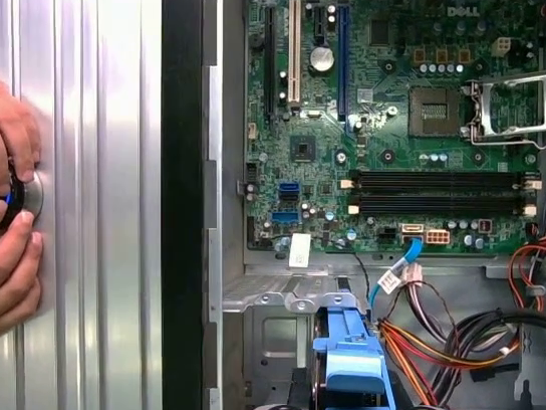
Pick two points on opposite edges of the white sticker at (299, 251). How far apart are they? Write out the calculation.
True size ≈ 2.4 cm
Edge pixels: (298, 266), (301, 233)
Apparent size = √((301 − 298)² + (266 − 233)²) = 33 px
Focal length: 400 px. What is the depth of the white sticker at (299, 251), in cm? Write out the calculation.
Distance = focal length × true size / apparent size = 400 × 2.4 / 33 = 29.1 cm
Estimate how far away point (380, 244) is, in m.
0.335
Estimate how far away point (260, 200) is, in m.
0.336
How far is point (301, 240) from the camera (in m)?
0.279
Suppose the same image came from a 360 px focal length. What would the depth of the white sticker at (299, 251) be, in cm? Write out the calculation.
Distance = focal length × true size / apparent size = 360 × 2.4 / 33 = 26.2 cm
